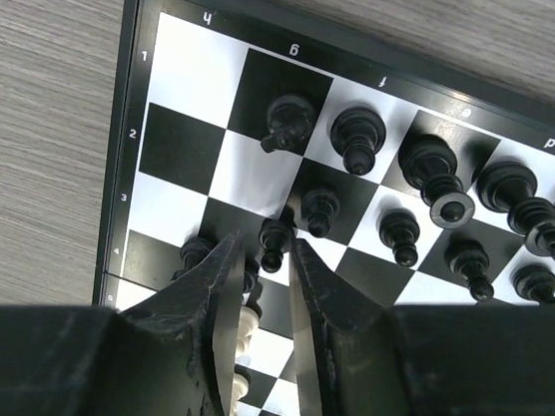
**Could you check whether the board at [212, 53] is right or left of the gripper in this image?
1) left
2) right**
1) left

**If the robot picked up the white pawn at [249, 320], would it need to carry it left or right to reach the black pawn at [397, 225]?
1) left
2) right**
2) right

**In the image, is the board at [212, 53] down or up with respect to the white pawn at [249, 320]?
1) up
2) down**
1) up

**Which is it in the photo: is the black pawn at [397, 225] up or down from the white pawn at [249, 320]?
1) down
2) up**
2) up

